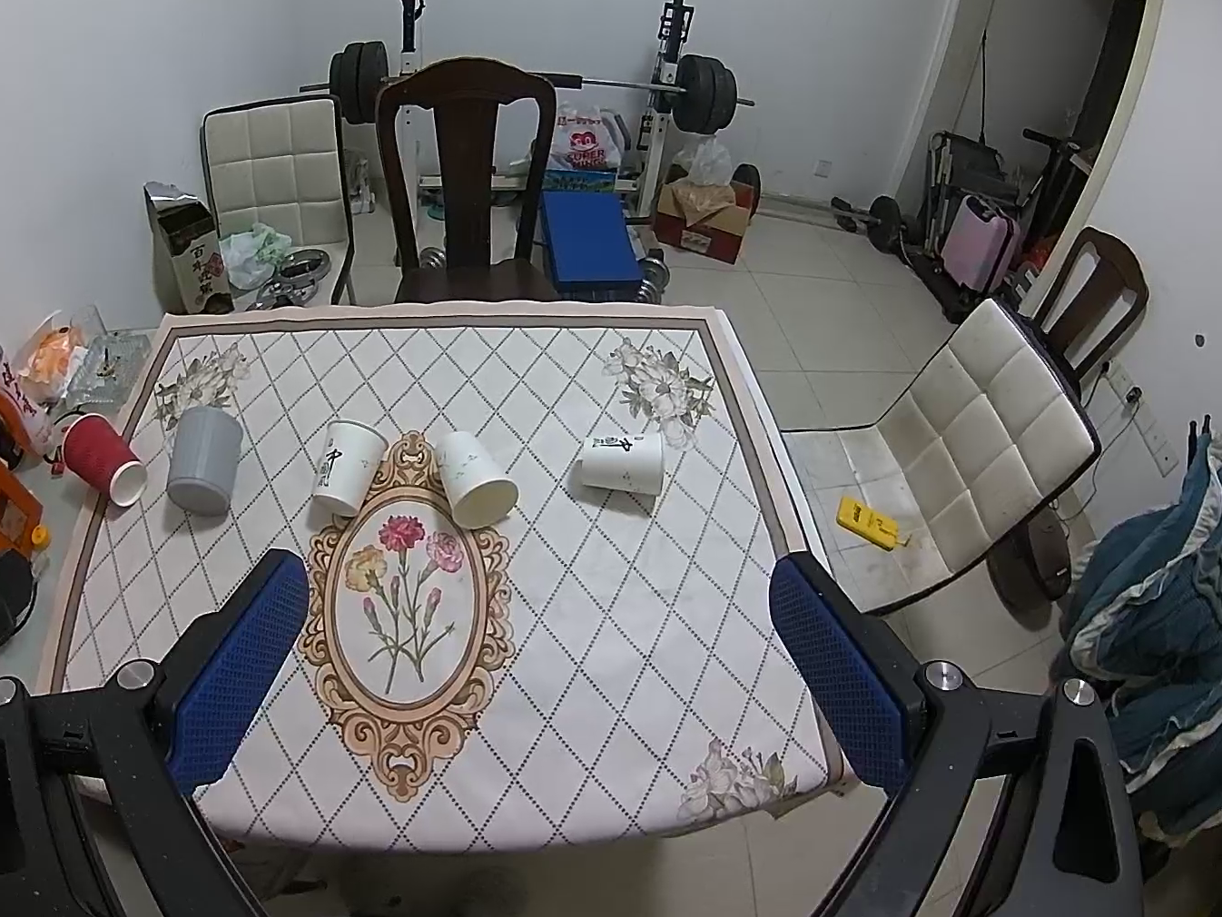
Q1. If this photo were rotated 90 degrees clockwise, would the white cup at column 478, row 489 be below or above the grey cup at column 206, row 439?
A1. below

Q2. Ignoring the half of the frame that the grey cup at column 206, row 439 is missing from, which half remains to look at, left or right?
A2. left

